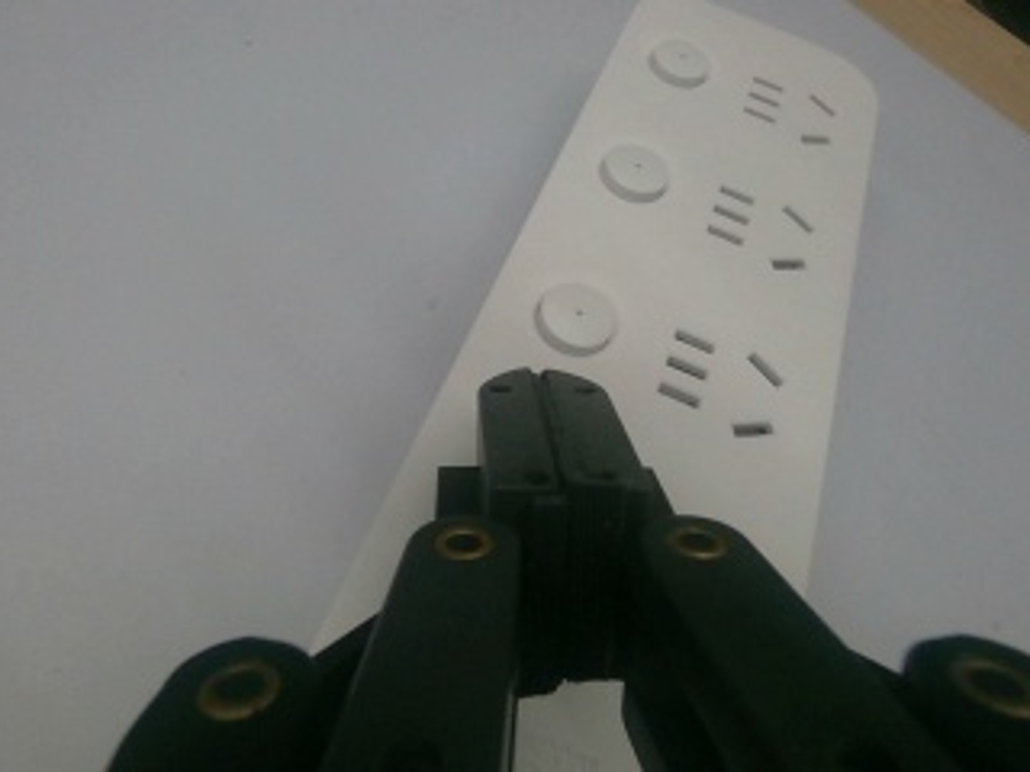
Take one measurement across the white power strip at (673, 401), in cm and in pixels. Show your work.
Real size ≈ 6.9 cm
Edge pixels: (484, 307), (821, 475)
Size in the image = sqrt((821 - 484)^2 + (475 - 307)^2) = 377 px
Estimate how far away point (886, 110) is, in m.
0.24
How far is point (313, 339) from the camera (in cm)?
15.9
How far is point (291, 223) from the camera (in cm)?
17.4
